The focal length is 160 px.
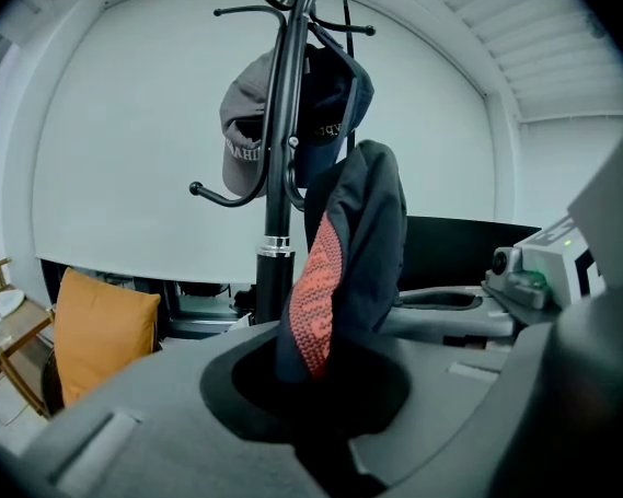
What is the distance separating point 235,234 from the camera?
532mm

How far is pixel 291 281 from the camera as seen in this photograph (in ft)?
0.73

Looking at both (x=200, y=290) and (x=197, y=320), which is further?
(x=200, y=290)

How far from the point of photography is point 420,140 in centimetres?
68.9

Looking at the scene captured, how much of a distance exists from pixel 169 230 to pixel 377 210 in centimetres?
64.3

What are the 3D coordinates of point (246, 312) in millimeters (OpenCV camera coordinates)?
(-360, 363, 862)

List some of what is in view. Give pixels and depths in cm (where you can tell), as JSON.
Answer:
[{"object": "garment", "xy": [347, 235]}, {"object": "rack", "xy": [280, 148], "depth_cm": 16.6}]

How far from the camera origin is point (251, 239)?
1.810ft

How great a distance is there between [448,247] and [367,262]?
420 mm

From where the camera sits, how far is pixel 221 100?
0.41 m

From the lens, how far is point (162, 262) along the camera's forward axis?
467 mm

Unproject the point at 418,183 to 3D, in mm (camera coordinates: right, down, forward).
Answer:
(549, -326, 729)

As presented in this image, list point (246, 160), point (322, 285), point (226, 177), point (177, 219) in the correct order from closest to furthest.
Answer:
point (322, 285) < point (246, 160) < point (226, 177) < point (177, 219)

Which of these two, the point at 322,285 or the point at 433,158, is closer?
the point at 322,285

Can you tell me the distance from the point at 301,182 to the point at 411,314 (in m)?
0.19

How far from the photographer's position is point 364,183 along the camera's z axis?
0.10m

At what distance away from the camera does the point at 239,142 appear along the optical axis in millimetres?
191

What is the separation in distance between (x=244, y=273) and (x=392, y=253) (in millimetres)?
560
